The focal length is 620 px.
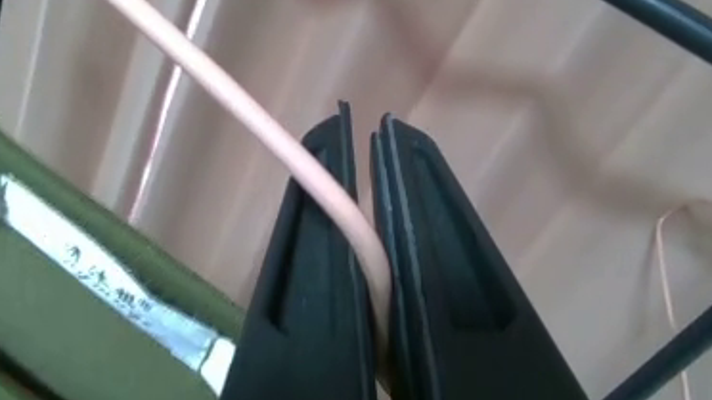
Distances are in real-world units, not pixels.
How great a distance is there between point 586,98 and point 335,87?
259 mm

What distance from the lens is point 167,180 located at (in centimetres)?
86.0

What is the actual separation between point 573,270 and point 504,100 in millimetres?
213

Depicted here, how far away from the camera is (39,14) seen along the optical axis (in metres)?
0.810

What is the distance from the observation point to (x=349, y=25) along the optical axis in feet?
2.113

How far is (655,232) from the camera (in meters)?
0.654

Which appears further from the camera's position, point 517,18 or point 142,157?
point 142,157

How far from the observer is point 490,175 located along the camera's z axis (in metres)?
0.685

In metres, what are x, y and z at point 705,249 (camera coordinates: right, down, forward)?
(0.356, 0.050, 0.653)

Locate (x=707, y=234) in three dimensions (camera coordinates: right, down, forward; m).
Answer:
(0.352, 0.034, 0.642)

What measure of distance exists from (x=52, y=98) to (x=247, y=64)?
355 mm

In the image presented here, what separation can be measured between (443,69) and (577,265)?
0.870ft

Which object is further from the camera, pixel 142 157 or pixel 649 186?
pixel 142 157

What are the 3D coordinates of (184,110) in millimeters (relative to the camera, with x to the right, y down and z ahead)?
(-224, -118, 795)

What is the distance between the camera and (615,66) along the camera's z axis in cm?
58.8

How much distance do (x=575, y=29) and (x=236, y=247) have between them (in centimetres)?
53.6

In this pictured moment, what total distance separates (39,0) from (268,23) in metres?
0.363

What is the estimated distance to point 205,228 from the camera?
2.913 ft

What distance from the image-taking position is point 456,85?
64.0 cm

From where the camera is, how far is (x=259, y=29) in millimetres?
677
